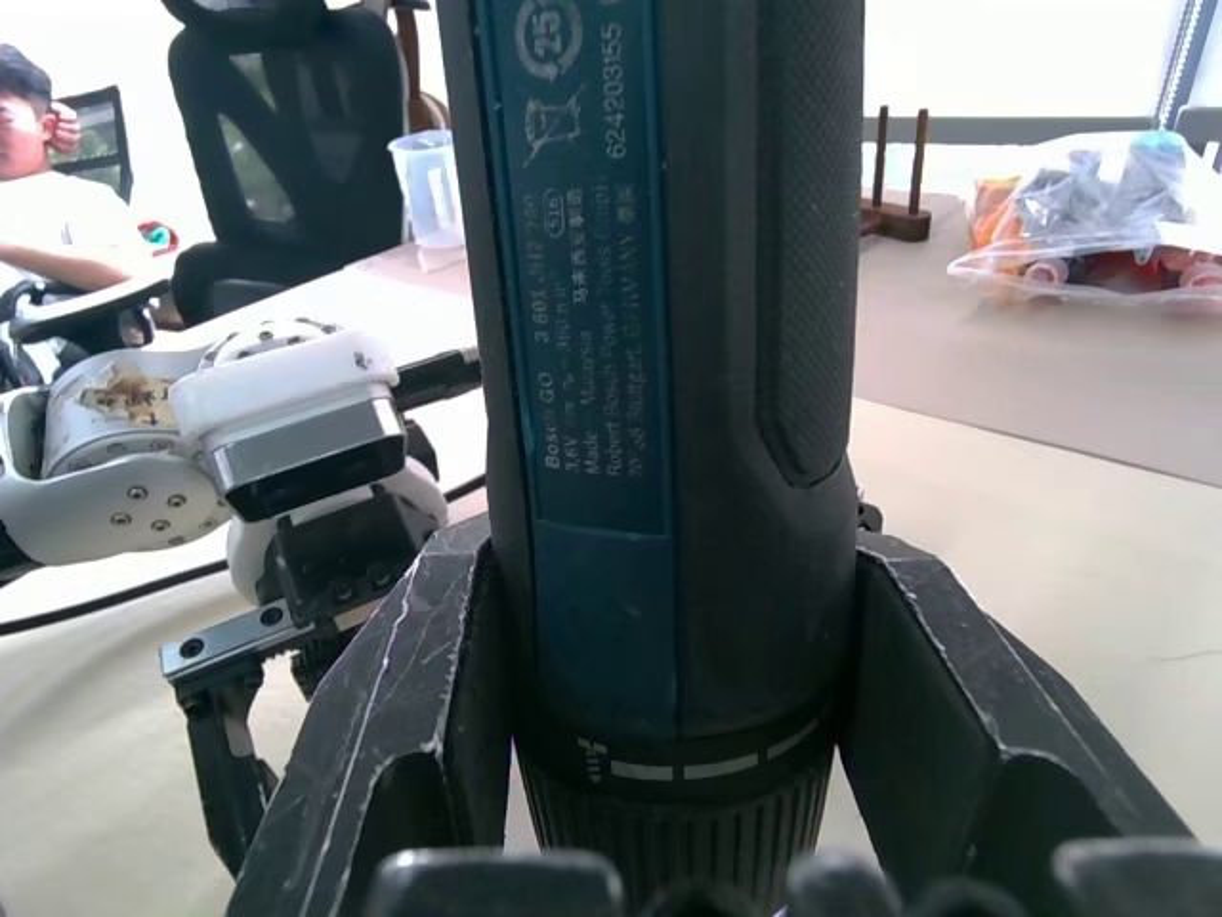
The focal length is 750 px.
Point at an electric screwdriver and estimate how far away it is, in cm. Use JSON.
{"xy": [659, 151], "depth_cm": 5.7}
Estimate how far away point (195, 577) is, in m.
0.34
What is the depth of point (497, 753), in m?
0.07
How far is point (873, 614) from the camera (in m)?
0.07
